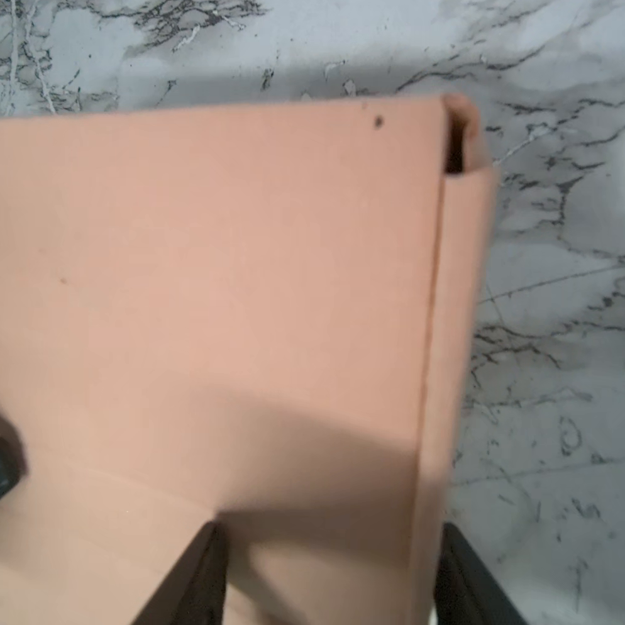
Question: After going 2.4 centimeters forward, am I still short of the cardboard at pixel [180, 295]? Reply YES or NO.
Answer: NO

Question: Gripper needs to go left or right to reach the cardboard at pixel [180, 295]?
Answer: left

